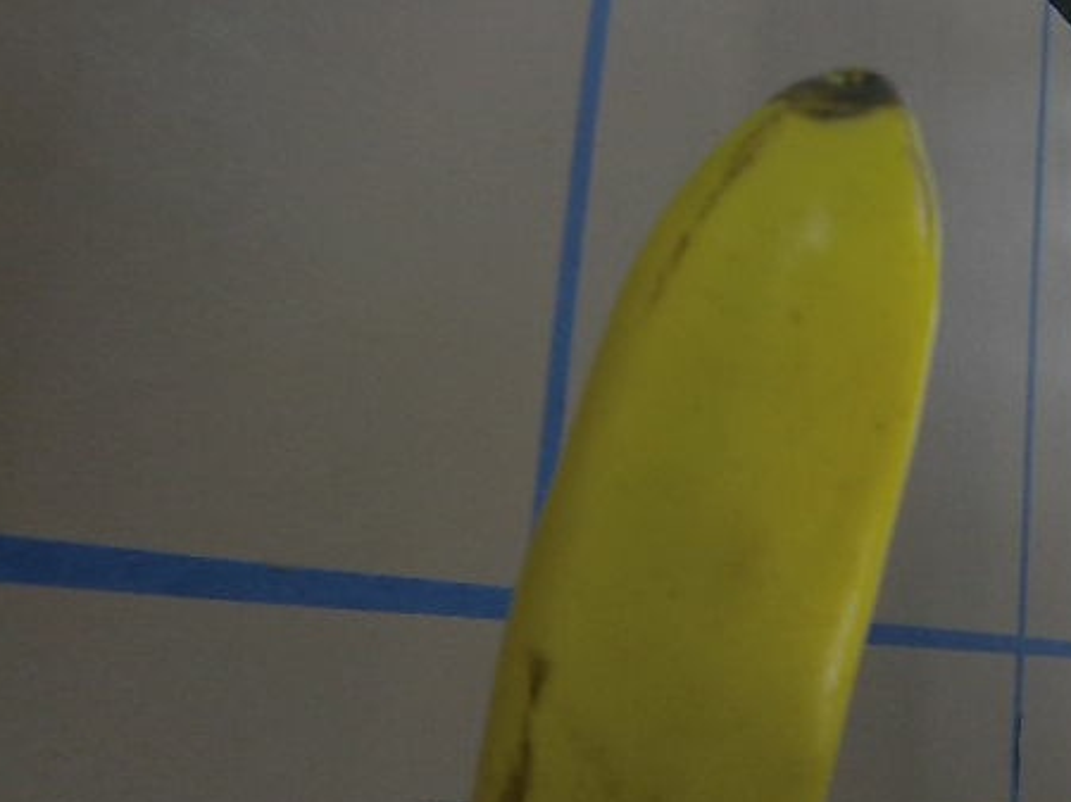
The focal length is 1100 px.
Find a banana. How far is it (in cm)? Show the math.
Location: (684, 641)
Endpoints: (575, 428), (896, 507)
Span in the image = √((896 - 575)² + (507 - 428)²) = 331 px
Physical span ≈ 3.6 cm
Distance from the camera = focal length × physical span / span in the image = 1100 × 3.6 / 331 = 12.0 cm
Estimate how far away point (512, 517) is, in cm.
34.8
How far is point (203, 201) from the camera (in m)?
0.278
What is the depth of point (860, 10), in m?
0.524
